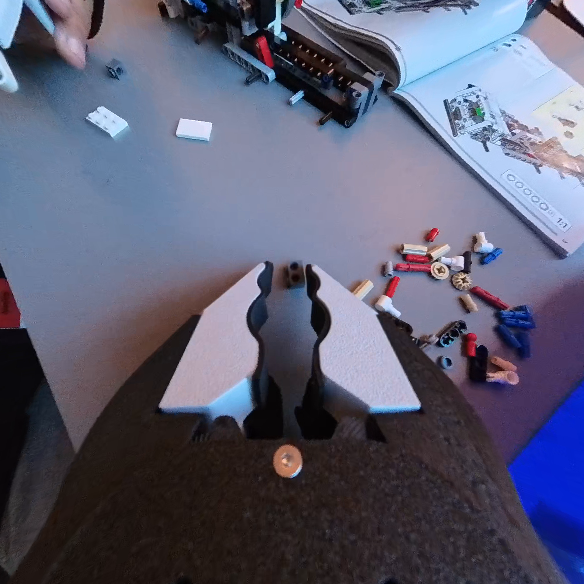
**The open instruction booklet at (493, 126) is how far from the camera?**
approximately 21.4 cm

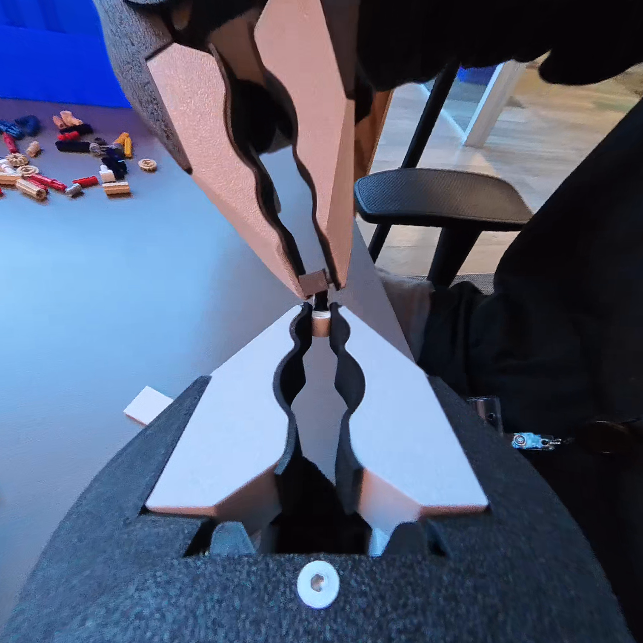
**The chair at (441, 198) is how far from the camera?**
approximately 42.6 cm

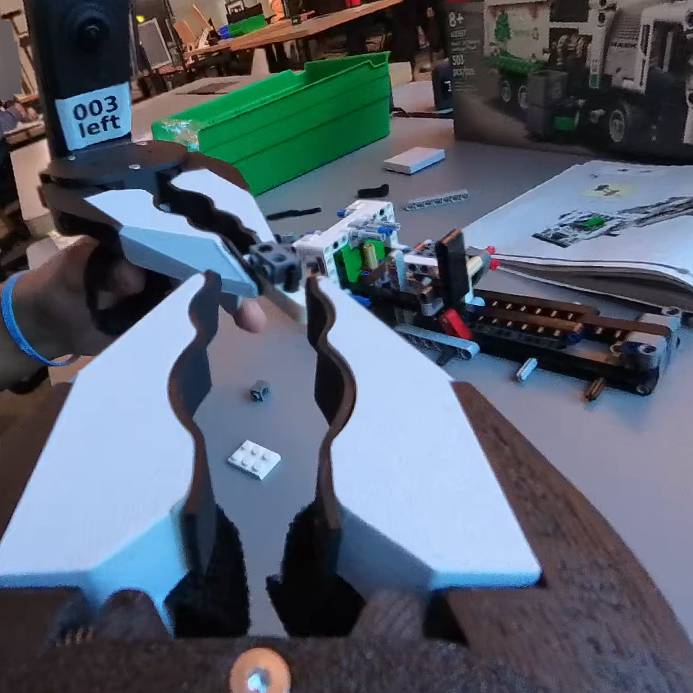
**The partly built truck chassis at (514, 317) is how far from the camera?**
approximately 29.0 cm

